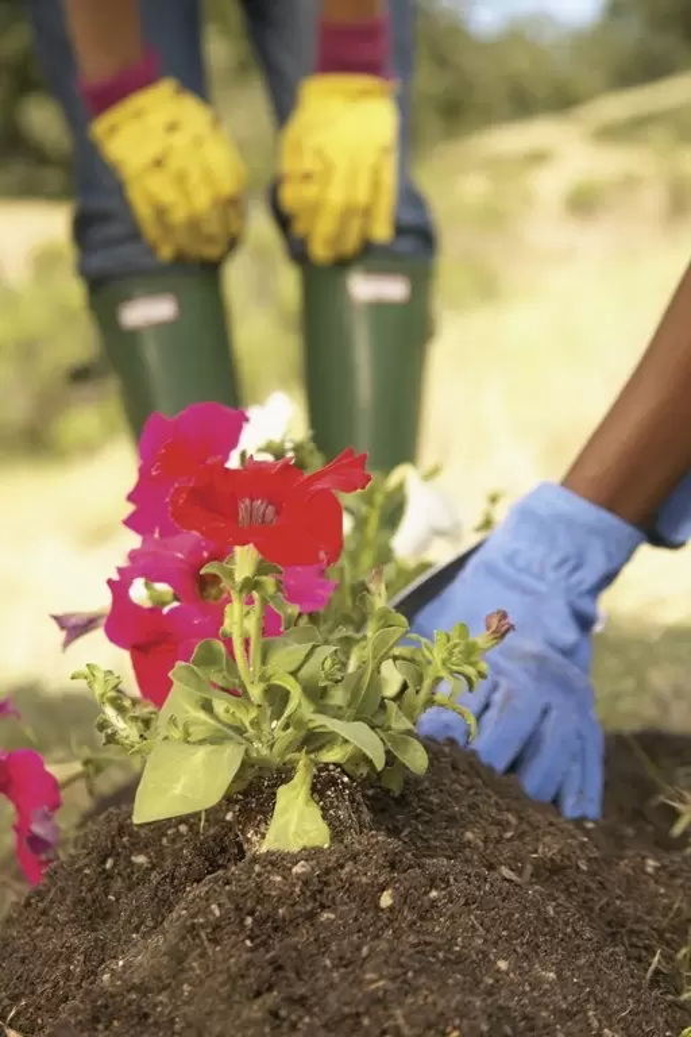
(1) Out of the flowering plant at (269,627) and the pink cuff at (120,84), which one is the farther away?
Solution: The pink cuff.
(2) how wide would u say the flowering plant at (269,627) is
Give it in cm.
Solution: 24.6 centimeters.
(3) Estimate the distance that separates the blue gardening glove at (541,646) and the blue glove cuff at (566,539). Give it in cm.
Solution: 8.4 centimeters.
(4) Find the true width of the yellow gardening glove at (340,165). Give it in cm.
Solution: 11.6 centimeters.
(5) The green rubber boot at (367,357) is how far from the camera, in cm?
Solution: 169.0 centimeters.
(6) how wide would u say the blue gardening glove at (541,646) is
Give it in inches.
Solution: 4.9 inches.
